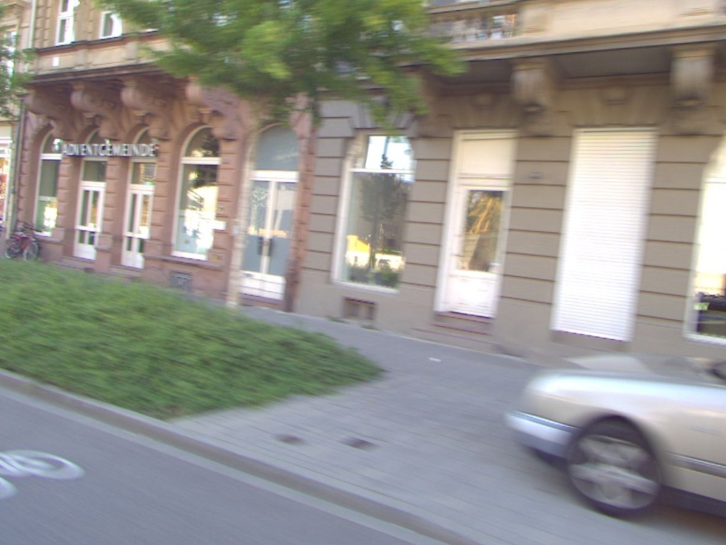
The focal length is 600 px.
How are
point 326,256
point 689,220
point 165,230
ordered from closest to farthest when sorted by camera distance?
point 689,220 → point 326,256 → point 165,230

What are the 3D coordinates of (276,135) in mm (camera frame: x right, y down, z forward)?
(-2012, -3057, 13960)

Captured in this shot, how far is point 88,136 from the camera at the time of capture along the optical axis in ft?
58.7

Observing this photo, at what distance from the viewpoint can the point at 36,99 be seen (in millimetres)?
16813

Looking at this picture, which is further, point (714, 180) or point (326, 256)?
point (326, 256)

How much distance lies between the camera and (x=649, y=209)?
9.29 meters

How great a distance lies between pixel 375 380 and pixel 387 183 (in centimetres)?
831

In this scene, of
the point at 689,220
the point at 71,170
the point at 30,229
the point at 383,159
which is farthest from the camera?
the point at 30,229

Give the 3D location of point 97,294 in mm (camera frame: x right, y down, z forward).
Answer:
(-3196, 256, 7204)

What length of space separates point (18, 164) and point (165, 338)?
16.3 metres

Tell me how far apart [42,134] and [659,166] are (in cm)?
1787

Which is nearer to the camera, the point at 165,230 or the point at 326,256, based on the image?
the point at 326,256

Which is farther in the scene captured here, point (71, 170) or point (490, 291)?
point (71, 170)

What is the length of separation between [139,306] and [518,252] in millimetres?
6367

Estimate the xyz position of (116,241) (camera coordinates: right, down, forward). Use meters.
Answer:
(-6.80, -0.83, 16.57)

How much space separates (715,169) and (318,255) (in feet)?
24.1

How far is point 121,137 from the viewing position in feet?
54.1

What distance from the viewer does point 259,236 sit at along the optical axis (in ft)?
46.2

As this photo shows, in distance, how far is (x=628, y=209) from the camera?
9.76 metres

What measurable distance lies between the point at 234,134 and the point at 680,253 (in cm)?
973

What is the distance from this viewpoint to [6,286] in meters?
7.96

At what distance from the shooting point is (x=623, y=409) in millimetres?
3938

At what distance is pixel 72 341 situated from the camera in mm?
5950
